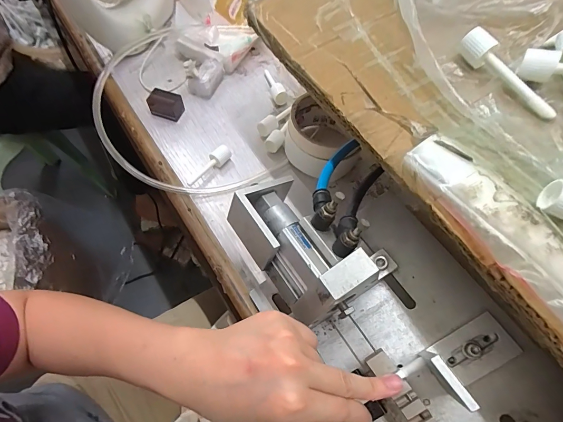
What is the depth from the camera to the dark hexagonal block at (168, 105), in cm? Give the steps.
Edges: (146, 98), (184, 111)
Actual span parallel to the image plane ≈ 5.2 cm
Apparent span = √((184 - 146)² + (111 - 98)²) = 40 px
Focal length ≈ 330 px
Distance from the camera = focal length · actual span / apparent span = 330 · 5.2 / 40 = 42.9 cm
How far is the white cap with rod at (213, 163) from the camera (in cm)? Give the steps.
Edges: (190, 186), (229, 148)
Actual span parallel to the image plane ≈ 6.3 cm
Apparent span = √((229 - 190)² + (186 - 148)²) = 54 px
Distance from the camera = focal length · actual span / apparent span = 330 · 6.3 / 54 = 38.5 cm
